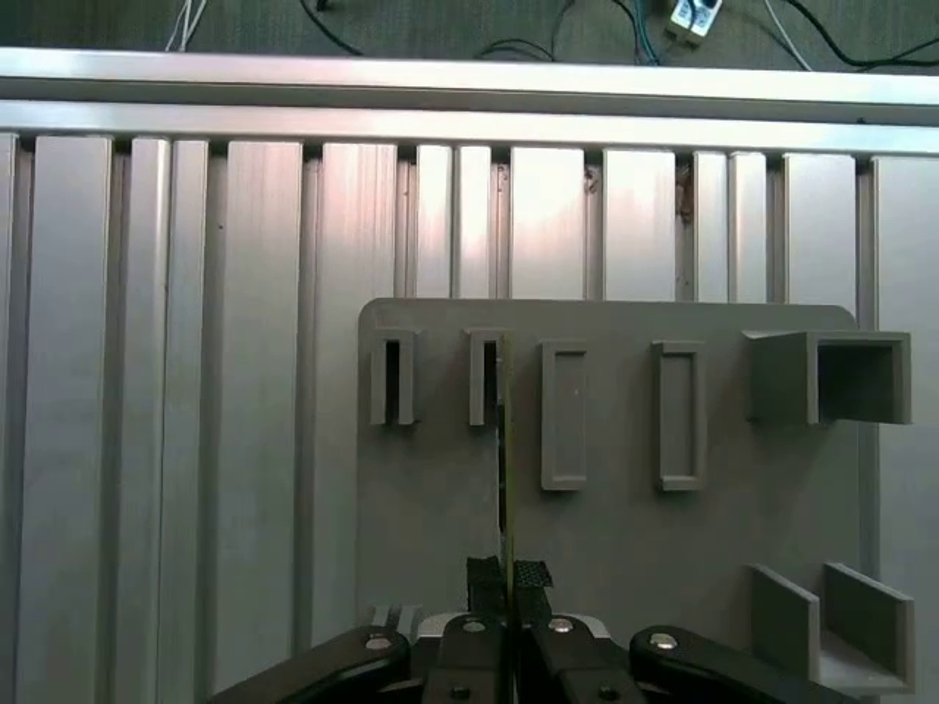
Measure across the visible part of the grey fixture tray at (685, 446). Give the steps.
Actual size: about 20.5 cm
Edge pixels: (358, 491), (858, 499)
Size in the image = sqrt((858 - 358)^2 + (499 - 491)^2) = 500 px
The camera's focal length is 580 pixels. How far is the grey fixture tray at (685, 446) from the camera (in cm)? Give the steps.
Distance from the camera = focal length * actual size / size in the image = 580 * 20.5 / 500 = 23.8 cm
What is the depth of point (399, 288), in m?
0.245
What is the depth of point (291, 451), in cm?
23.8
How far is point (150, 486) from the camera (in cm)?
23.6
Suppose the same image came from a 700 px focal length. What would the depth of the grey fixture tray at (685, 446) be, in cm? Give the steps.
Distance from the camera = focal length * actual size / size in the image = 700 * 20.5 / 500 = 28.7 cm
